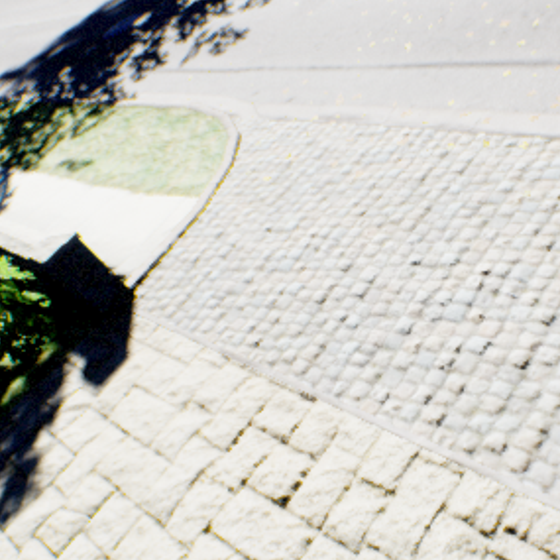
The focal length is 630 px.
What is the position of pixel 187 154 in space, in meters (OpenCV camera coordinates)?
(-1.19, -1.75, 9.54)

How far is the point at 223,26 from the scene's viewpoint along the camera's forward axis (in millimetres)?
13808

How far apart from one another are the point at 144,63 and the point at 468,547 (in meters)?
13.2

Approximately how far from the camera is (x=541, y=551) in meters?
3.19

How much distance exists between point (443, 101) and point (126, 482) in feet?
16.9

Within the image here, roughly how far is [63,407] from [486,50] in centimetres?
619

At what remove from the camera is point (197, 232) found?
7.82 m

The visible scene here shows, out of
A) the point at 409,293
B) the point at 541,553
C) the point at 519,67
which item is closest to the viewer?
the point at 541,553

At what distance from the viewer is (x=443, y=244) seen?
5.34 metres

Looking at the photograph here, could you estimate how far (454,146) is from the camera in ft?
20.9

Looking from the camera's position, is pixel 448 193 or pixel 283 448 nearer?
pixel 283 448

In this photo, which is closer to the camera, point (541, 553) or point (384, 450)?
point (541, 553)

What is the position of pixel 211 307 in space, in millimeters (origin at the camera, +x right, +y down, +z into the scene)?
(-620, 294, 6610)

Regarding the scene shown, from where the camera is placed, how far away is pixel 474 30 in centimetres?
807

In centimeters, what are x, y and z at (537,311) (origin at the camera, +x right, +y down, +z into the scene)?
(188, 23, 430)

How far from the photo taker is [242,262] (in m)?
6.87

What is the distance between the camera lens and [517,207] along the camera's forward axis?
16.9 feet

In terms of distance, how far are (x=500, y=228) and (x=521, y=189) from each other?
20.8 inches

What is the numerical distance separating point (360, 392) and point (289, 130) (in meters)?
4.80

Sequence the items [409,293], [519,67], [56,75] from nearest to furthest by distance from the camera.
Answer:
[409,293] → [519,67] → [56,75]

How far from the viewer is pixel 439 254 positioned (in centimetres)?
528

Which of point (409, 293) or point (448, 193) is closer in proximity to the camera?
point (409, 293)

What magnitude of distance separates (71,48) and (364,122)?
45.4 ft
